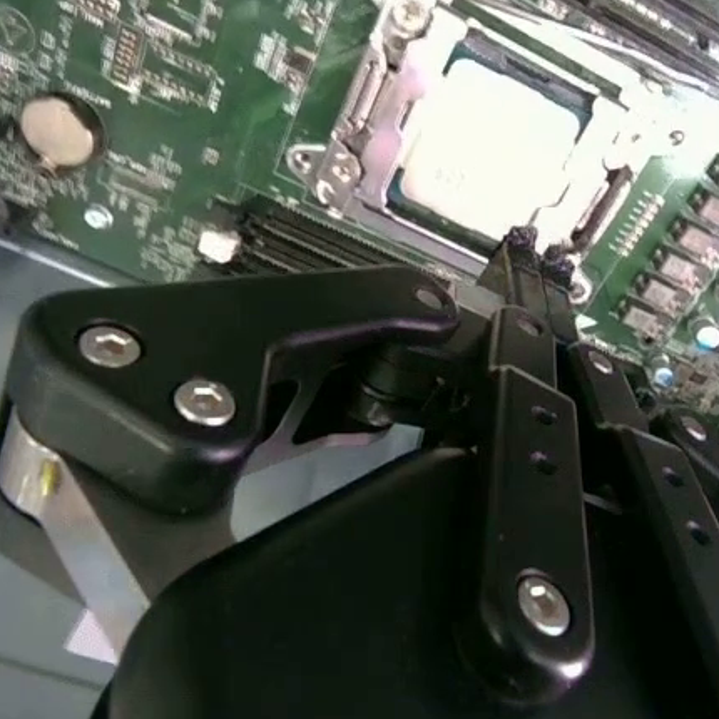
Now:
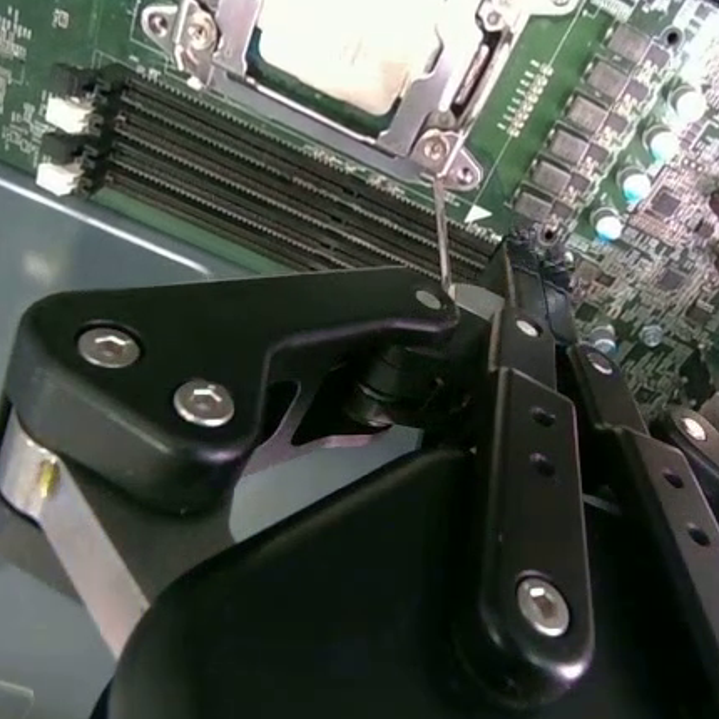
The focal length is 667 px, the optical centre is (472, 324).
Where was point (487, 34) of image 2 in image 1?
[609, 172]
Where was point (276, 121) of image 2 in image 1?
[404, 243]
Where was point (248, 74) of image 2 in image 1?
[386, 206]
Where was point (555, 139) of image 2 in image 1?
[665, 261]
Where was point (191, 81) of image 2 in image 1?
[328, 210]
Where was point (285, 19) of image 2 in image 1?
[426, 161]
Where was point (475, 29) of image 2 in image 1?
[600, 168]
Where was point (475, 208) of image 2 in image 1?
[582, 317]
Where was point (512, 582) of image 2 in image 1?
on the gripper
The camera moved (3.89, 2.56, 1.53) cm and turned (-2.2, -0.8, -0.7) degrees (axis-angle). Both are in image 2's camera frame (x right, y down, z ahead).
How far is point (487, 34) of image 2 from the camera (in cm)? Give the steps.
In image 1: (609, 172)
Lens distortion: small
Without the rotation = (609, 172) rotated by (2.2, 0.8, 0.7) degrees = (622, 146)
Disparity in x = 622 - 487 = 135 px
Pixels from centre = 622 - 472 = 150 px
Depth = (focal length * move right - pixels from centre * move ahead) / disparity = (667 * 3.89 - 150 * 1.53) / 135 = (2594.63 - 229.5) / 135 = 2365.13 / 135 = 17.5 cm
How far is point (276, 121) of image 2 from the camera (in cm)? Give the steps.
In image 1: (404, 243)
Lens distortion: small
Without the rotation = (404, 243) rotated by (2.2, 0.8, 0.7) degrees = (414, 216)
Disparity in x = 414 - 276 = 138 px
Pixels from centre = 414 - 472 = -58 px
Depth = (focal length * move right - pixels from centre * move ahead) / disparity = (667 * 3.89 - (-58) * 1.53) / 138 = (2594.63 - (-88.74)) / 138 = 2683.37 / 138 = 19.4 cm
